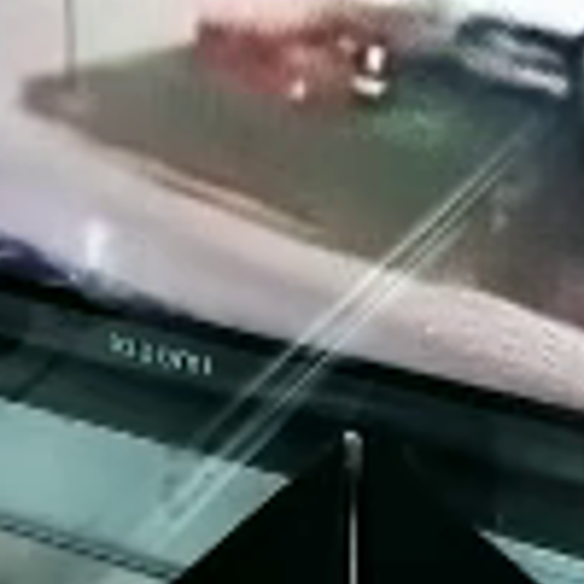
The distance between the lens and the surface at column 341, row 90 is 0.320 m.
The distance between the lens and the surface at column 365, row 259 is 0.334 m.
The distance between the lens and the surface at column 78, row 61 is 0.348 m.
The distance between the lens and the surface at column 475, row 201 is 0.315 m.
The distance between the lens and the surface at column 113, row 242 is 0.365 m.
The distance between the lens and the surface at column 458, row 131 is 0.311 m.
